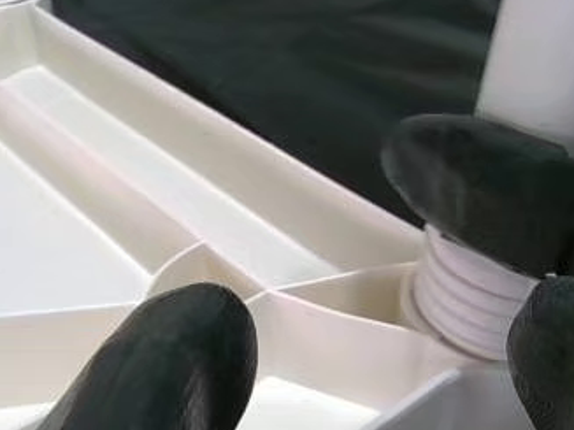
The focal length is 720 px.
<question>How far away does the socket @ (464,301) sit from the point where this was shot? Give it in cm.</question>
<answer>16.2</answer>
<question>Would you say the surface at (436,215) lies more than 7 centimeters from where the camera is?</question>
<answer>yes</answer>
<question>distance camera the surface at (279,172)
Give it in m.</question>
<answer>0.254</answer>
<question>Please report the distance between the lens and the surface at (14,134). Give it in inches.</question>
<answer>11.9</answer>
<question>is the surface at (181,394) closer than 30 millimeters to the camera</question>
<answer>no</answer>
